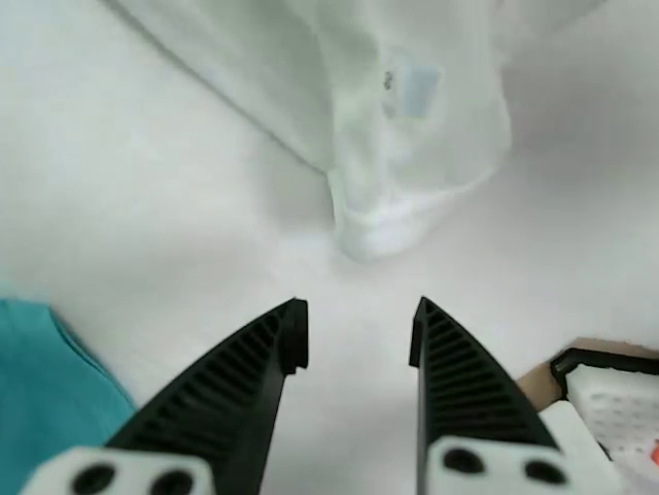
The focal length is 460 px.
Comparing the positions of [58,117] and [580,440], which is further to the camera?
[580,440]

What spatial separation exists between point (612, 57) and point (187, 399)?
0.178 meters

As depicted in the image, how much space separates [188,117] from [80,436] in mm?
159

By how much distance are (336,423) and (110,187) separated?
156 mm

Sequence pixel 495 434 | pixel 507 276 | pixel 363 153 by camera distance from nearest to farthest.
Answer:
pixel 495 434 < pixel 363 153 < pixel 507 276

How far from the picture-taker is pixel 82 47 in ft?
0.513

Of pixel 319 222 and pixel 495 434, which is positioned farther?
pixel 319 222

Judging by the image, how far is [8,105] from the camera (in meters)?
0.163

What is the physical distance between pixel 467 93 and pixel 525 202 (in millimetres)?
53

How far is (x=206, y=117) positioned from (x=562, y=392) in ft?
0.706

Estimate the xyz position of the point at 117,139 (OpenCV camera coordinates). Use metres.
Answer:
(-0.077, -0.039, 0.171)

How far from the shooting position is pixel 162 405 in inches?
3.50

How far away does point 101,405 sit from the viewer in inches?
8.45

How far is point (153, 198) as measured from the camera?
0.595 ft

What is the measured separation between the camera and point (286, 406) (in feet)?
0.765

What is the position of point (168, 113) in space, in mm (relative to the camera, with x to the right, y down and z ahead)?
(-58, -48, 167)

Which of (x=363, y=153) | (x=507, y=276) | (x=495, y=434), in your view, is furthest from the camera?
(x=507, y=276)

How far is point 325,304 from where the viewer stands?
207 millimetres

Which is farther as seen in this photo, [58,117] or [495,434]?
[58,117]

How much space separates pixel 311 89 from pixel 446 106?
4.8 cm

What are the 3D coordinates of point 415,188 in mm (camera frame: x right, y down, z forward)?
(32, -22, 172)

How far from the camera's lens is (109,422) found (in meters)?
0.218

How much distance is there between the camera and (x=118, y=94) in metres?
0.164
